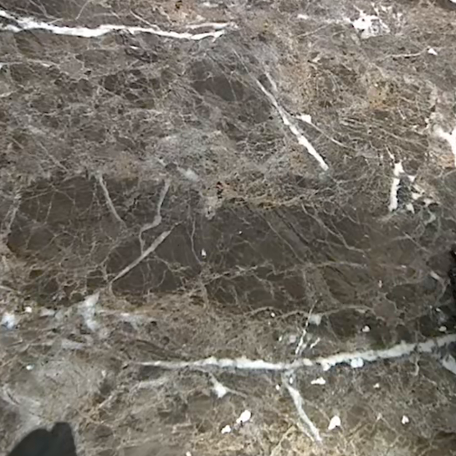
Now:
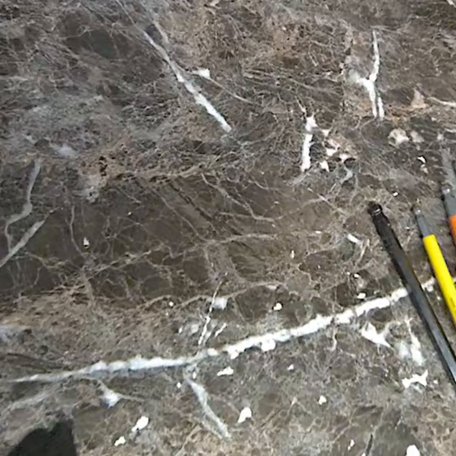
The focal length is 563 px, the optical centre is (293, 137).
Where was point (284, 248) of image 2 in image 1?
[373, 277]
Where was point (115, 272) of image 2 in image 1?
[226, 281]
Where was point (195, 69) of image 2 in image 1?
[298, 115]
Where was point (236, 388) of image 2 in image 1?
[327, 397]
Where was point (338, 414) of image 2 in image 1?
[419, 435]
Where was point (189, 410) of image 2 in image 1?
[286, 411]
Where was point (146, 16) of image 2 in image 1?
[258, 67]
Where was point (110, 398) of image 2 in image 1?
[219, 390]
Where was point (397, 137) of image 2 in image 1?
out of view
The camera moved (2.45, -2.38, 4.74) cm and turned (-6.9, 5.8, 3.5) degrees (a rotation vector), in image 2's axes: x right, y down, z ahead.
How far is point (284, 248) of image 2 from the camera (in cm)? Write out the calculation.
Match in image 1: (373, 277)
Lens distortion: small, but non-square pixels can throw off triangulation
Estimated depth ≈ 34.4 cm
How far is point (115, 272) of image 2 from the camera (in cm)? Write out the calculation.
Match in image 1: (226, 281)
Lens distortion: small, but non-square pixels can throw off triangulation
Estimated depth ≈ 31.1 cm
